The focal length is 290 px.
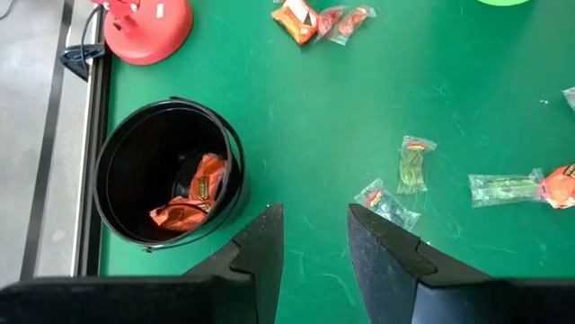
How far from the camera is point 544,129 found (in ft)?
1.104

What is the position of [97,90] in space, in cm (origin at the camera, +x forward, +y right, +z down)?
(45.6, -30.5, -11.7)

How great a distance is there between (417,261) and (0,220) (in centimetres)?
204.3

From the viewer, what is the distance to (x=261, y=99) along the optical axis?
413mm

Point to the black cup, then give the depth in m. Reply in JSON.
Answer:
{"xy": [171, 175], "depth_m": 0.385}

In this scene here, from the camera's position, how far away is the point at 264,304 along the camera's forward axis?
67 millimetres

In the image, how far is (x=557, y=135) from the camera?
13.07 inches

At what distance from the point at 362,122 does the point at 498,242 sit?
7.96 inches

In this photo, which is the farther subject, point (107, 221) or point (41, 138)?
point (41, 138)

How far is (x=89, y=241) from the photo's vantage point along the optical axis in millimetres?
384

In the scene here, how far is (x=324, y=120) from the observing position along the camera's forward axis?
38.8 cm

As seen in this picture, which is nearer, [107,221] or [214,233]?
[107,221]

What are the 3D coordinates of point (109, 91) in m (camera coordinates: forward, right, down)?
(0.464, -0.291, -0.118)

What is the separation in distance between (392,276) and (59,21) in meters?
2.426

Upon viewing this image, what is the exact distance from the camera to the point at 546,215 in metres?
0.312

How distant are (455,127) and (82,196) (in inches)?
19.87

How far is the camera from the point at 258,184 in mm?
380

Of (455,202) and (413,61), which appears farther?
(413,61)
